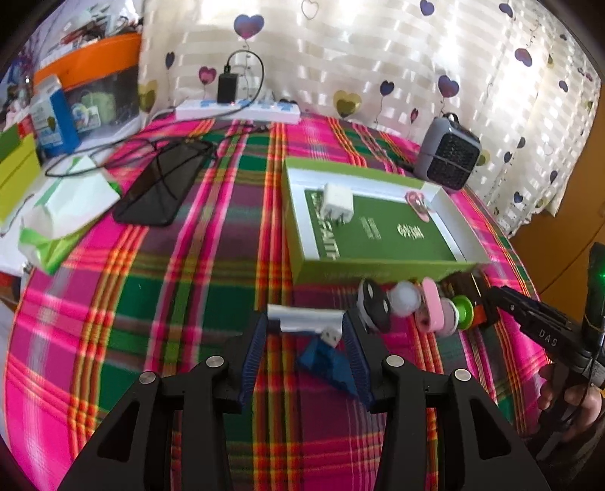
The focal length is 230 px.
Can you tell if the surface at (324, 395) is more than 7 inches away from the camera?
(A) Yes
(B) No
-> B
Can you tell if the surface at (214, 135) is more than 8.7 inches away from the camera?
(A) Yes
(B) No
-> A
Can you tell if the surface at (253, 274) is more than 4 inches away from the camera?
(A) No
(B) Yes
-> B
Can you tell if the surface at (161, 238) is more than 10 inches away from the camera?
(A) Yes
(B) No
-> B
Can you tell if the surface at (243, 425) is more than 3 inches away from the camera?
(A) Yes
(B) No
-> A
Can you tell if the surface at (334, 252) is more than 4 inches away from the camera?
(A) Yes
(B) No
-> A
